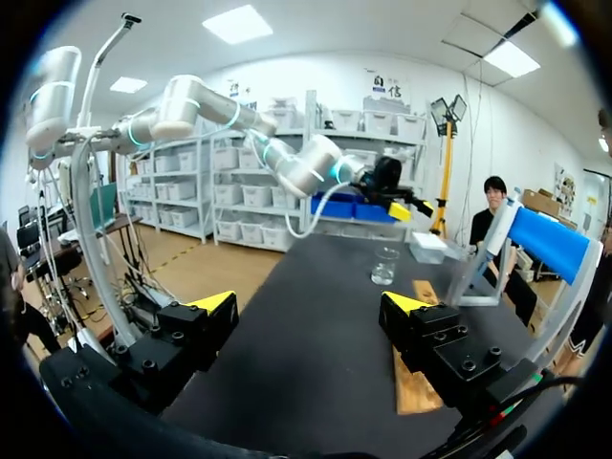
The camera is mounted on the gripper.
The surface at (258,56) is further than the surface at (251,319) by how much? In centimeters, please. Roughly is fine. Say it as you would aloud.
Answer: One hundred seventy-one centimetres.
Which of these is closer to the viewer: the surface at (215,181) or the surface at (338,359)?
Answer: The surface at (338,359).
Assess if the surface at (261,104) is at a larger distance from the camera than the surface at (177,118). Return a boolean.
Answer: True
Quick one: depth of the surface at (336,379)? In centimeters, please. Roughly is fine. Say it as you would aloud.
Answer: Twenty-three centimetres.
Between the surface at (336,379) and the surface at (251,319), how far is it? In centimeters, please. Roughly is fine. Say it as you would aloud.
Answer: Twenty centimetres.
